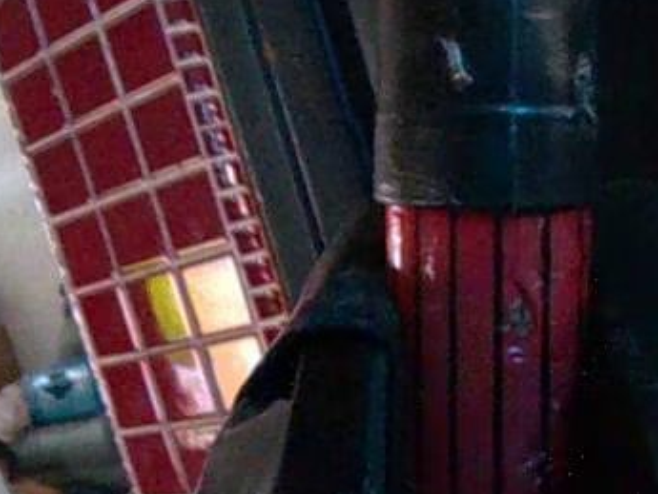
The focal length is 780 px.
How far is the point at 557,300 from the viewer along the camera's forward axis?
0.067 meters

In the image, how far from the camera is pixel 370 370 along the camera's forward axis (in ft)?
0.216

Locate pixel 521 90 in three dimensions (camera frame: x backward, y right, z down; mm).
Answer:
(-63, 16, -13)

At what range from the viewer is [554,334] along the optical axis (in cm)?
6.8

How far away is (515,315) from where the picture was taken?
0.068 m

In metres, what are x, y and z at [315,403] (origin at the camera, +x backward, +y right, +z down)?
(-0.063, -0.001, 0.012)

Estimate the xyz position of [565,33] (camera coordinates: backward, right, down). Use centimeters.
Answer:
(-6.4, 2.0, -1.8)

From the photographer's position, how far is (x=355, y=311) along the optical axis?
0.226 ft

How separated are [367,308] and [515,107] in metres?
0.022

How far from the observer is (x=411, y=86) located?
6.7cm

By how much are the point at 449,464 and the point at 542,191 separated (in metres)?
0.027

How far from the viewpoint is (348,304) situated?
70 millimetres

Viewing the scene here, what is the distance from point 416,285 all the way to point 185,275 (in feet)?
1.092

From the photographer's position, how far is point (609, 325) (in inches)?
2.60

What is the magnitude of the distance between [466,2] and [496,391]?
0.113 feet

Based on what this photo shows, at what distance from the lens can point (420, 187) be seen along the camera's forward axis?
6.8cm
